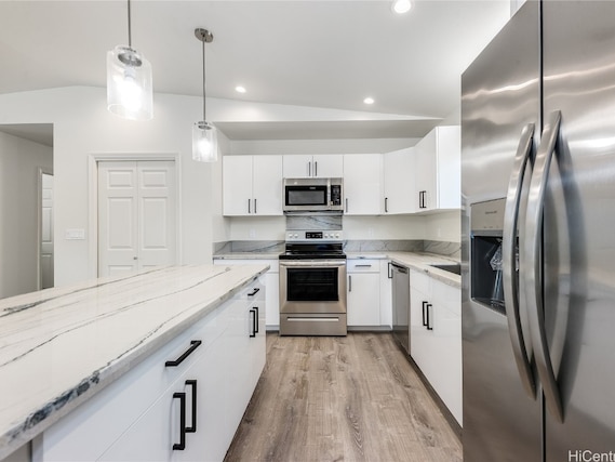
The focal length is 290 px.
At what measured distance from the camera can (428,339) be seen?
2.03 meters

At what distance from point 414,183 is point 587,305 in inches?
109

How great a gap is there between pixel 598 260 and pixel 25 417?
1.03m

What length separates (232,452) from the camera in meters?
1.53

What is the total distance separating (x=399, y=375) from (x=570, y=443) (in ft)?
5.87

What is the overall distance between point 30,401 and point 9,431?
0.07 m

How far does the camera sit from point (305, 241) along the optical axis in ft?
12.4

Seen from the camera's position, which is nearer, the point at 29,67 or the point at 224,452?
the point at 224,452

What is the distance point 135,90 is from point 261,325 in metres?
1.60

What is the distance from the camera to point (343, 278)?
3.14 m

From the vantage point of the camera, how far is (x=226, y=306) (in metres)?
1.36

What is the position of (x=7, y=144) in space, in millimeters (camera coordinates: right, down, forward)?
(-3818, -1100, 3709)

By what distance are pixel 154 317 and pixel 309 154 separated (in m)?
3.24

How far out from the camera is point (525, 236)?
686 millimetres

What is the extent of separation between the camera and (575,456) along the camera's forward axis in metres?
0.64

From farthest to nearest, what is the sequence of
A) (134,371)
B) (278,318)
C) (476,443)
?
(278,318) > (476,443) > (134,371)

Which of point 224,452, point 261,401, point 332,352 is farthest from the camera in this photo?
point 332,352

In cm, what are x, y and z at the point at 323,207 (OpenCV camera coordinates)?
(20, -28, 342)

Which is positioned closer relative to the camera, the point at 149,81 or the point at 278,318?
the point at 149,81

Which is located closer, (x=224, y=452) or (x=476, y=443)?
(x=476, y=443)

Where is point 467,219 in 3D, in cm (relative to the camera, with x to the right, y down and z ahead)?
(63, -5, 112)

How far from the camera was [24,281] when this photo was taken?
4075 millimetres

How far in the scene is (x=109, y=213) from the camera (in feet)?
11.1
